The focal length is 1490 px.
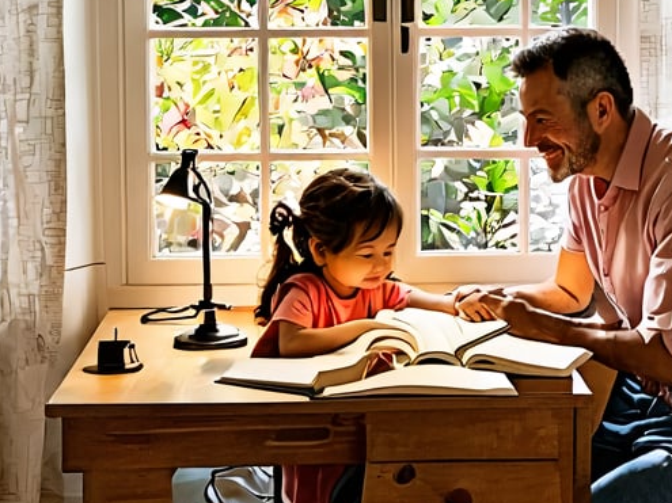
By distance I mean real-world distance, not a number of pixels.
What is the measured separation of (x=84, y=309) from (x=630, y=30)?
1362mm

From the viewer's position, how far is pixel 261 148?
3397 millimetres

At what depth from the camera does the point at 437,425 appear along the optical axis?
95.2 inches

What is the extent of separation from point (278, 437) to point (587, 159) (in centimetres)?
81

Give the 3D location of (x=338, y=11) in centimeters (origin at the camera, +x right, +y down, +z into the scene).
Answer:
(1, -54, 337)

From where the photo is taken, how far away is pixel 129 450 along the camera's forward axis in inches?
95.7

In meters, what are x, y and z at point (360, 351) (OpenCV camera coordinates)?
(0.04, 0.17, 2.53)

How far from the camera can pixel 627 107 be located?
2.80 metres

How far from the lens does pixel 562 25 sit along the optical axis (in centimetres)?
340

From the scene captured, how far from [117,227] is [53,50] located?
508mm

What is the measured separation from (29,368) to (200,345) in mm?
450

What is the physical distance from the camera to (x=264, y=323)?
2.99m

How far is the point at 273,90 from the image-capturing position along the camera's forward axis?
339cm

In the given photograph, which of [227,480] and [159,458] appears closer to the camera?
[159,458]

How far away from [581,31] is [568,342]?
59cm

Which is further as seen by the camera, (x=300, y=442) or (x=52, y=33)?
(x=52, y=33)

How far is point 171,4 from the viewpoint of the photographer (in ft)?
11.1

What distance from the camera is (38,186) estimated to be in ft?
10.1

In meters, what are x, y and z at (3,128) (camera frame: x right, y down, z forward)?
(-0.66, -0.25, 3.08)

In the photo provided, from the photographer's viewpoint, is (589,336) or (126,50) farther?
(126,50)

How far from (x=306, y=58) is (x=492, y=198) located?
529 millimetres
